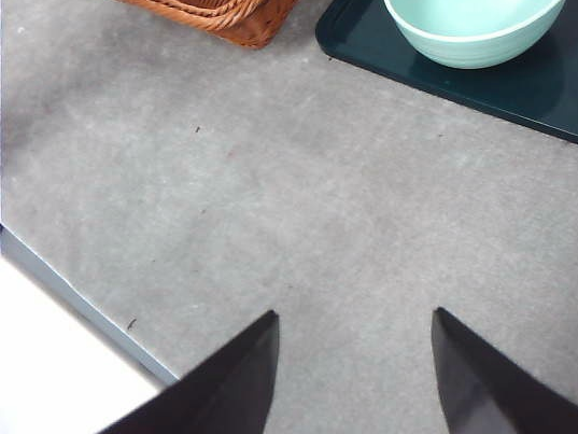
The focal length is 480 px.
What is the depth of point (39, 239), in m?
0.40
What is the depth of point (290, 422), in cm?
28.3
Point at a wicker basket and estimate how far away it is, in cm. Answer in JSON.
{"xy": [259, 0], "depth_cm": 35.5}
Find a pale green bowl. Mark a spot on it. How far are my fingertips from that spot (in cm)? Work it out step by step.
Where the fingertips would meet: at (356, 325), depth ≈ 12.3 cm
Pale green bowl: at (469, 10), depth ≈ 36.2 cm
Ahead = object depth - fingertip depth = 36.2 - 12.3 = 23.9 cm
Right of the fingertips ≈ 8.6 cm
Down from the fingertips ≈ -17.7 cm
Total distance = √(ahead² + right² + down²) = √(23.9² + 8.6² + (-17.7)²) = 31.0 cm
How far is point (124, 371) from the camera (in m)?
0.32
